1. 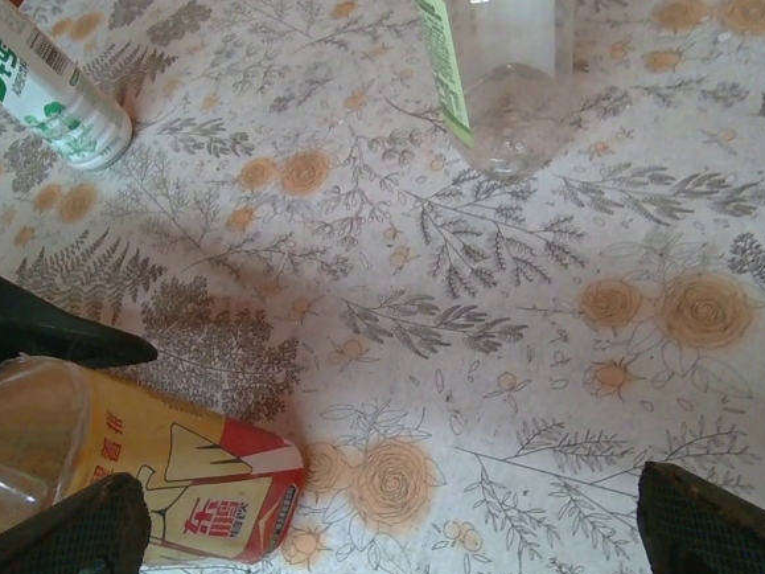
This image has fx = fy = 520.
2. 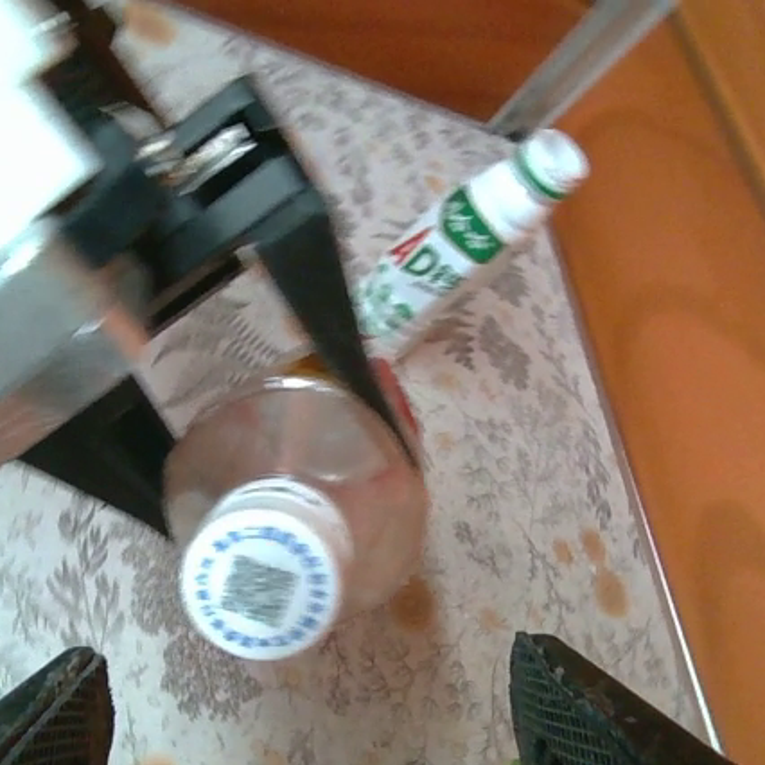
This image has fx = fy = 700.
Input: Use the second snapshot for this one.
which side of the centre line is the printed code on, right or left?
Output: left
